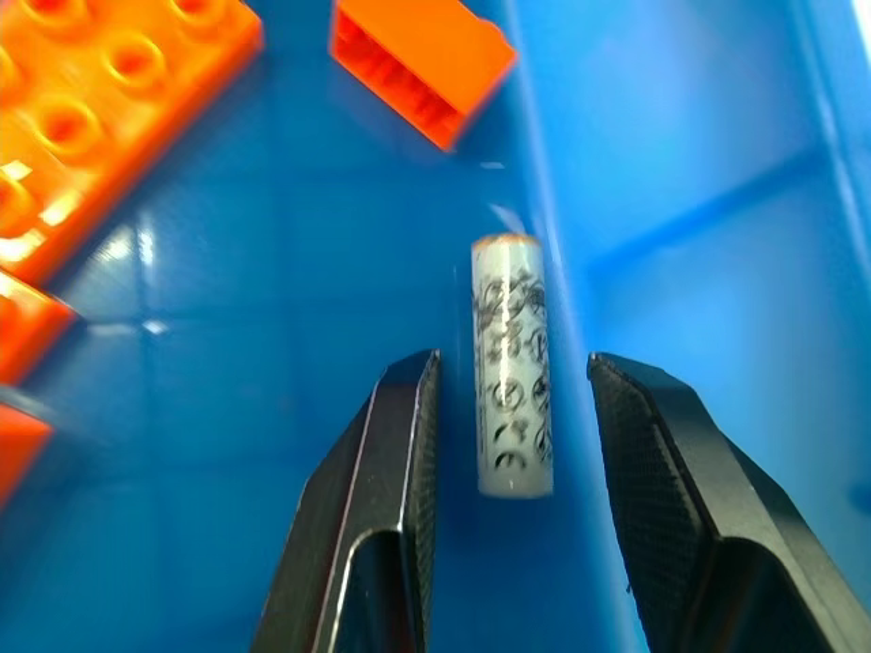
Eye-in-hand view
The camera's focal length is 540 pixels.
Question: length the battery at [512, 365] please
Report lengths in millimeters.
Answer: 47 mm.

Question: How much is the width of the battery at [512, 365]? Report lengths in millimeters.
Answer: 13 mm.

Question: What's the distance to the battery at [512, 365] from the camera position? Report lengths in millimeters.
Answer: 95 mm.

